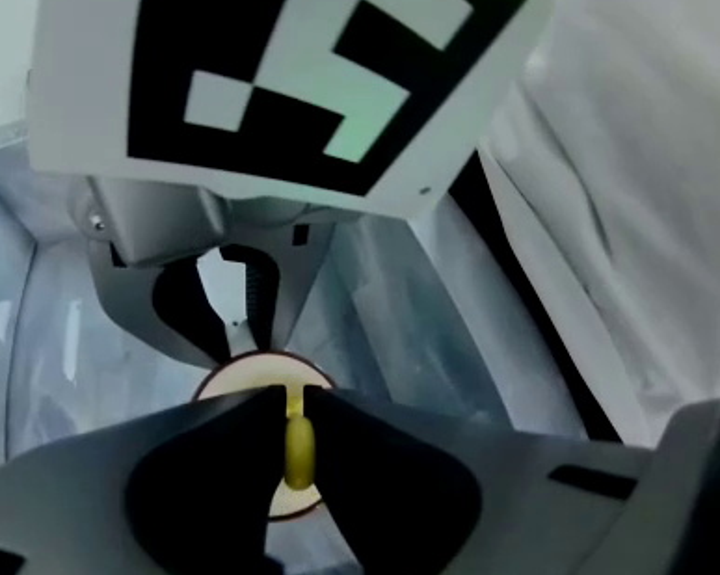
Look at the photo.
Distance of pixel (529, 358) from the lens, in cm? It's roughly 15 centimetres from the lens.
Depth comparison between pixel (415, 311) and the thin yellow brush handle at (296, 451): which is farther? Pixel (415, 311), it's more distant.
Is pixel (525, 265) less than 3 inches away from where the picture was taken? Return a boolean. false
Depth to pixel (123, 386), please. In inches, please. Roughly 7 inches.
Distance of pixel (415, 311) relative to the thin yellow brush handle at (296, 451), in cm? Best guess: 13 centimetres.
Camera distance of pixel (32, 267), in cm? About 18 centimetres from the camera.
